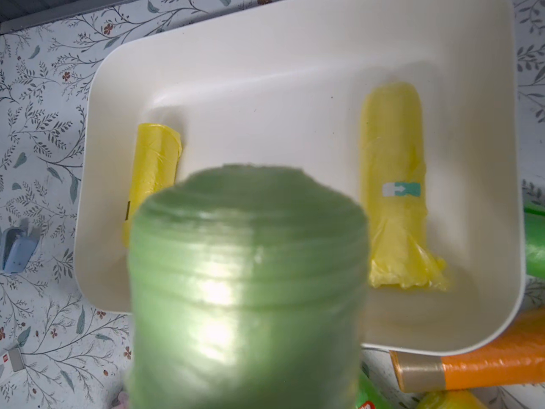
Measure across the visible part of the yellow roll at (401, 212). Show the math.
Physical size ≈ 15.1 cm
Endpoints: (389, 84), (408, 287)
Size in the image = √((408 − 389)² + (287 − 84)²) = 204 px
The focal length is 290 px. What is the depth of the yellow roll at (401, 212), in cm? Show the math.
Depth = focal length × physical size ÷ size in the image = 290 × 15.1 ÷ 204 = 21.5 cm
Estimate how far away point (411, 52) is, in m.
0.264
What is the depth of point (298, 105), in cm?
30.0
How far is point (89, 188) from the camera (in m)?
0.289
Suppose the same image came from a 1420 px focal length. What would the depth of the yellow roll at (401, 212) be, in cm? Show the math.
Depth = focal length × physical size ÷ size in the image = 1420 × 15.1 ÷ 204 = 105.1 cm
